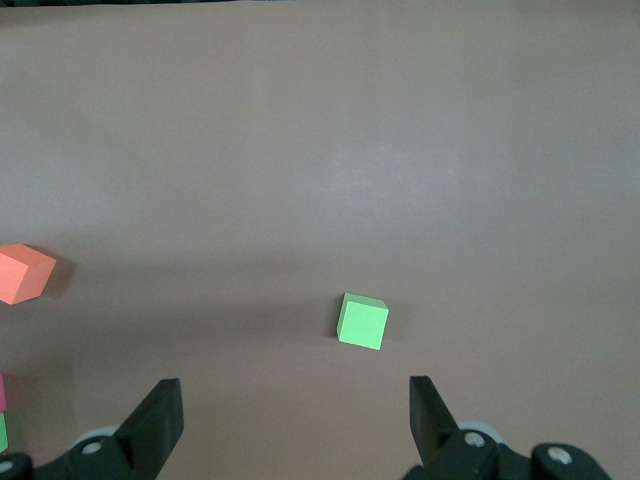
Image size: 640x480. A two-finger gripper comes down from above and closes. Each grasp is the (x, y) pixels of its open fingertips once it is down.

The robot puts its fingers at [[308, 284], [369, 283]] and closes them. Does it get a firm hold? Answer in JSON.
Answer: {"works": false, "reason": "misses"}

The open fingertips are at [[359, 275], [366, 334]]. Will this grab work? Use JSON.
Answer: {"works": false, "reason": "finger_hits_object"}

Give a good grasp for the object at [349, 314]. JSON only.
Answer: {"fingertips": [[351, 346], [371, 291]]}

